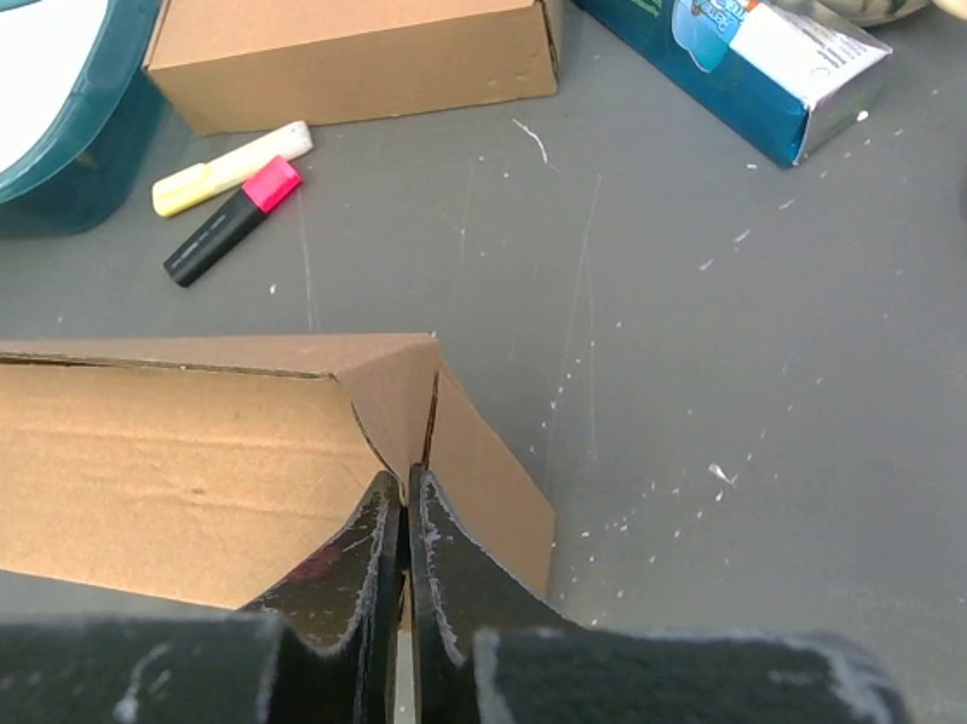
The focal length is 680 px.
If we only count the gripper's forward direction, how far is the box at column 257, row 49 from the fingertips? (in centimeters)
34.3 centimeters

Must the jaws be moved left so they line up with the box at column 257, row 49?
yes

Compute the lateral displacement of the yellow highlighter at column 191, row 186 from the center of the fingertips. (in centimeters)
left by 15.2 centimeters

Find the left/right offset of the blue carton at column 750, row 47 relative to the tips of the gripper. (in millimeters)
right by 162 millimeters

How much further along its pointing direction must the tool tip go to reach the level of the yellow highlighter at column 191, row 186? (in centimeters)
31.8 centimeters

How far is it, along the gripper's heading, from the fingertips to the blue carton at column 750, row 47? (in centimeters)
25.7 centimeters

